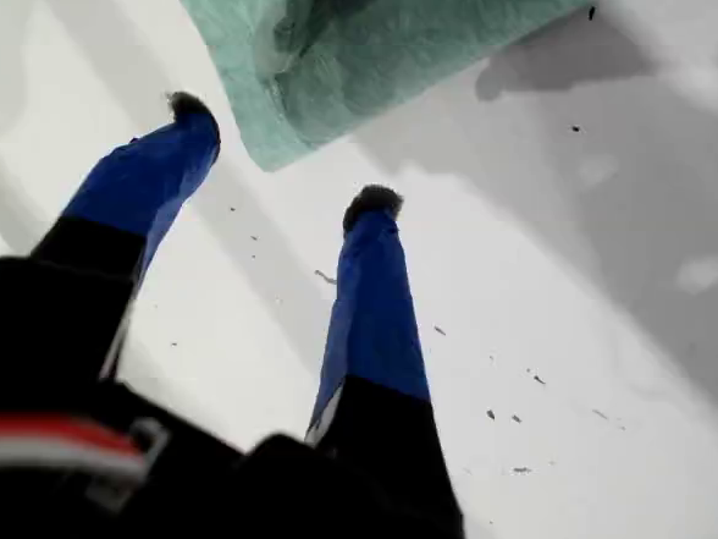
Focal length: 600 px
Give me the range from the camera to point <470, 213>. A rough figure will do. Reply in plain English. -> Its depth is about 0.20 m.
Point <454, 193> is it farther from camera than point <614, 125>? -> Yes
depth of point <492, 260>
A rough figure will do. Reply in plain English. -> 0.21 m.
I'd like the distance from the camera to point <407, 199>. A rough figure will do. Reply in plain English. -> Close to 0.21 m.
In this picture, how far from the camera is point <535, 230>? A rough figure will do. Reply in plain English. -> Roughly 0.19 m from the viewpoint.
